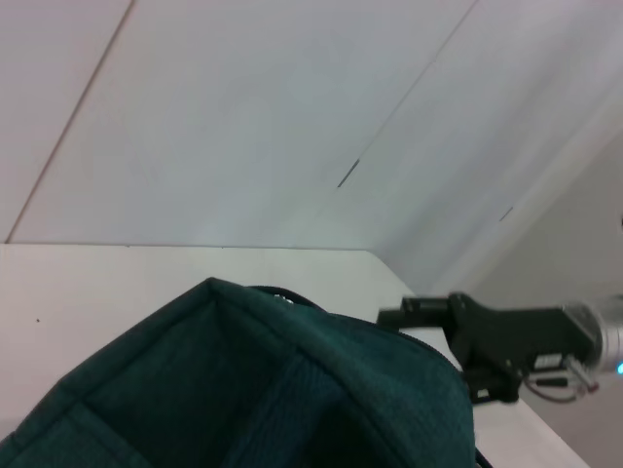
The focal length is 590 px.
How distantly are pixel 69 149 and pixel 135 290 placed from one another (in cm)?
13.1

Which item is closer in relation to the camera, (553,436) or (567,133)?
(553,436)

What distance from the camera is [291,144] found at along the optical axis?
0.586 metres

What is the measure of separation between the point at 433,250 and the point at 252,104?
2.336 ft

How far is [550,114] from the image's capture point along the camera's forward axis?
3.368 feet

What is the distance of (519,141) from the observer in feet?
3.355

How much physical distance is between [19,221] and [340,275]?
44.3 cm

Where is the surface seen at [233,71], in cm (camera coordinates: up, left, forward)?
(12.8, 5.7, 46.6)

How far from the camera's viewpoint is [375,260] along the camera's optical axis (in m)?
0.932

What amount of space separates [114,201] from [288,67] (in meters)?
0.182

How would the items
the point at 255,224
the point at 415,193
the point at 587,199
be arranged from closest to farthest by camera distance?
the point at 255,224
the point at 415,193
the point at 587,199

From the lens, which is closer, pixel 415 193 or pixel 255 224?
pixel 255 224

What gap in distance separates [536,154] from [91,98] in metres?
0.947

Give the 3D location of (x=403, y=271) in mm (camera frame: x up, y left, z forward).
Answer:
(-68, -185, 1123)

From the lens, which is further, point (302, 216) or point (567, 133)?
point (567, 133)

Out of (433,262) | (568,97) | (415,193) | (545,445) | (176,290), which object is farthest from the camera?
(433,262)

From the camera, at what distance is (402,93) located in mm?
653

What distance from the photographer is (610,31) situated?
36.88 inches

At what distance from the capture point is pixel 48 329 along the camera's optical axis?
1.310ft

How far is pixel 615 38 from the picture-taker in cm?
97.1

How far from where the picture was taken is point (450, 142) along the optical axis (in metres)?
0.834

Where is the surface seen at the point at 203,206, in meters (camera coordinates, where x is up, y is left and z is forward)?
(0.028, 0.097, 0.565)

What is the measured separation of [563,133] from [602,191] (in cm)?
46.1
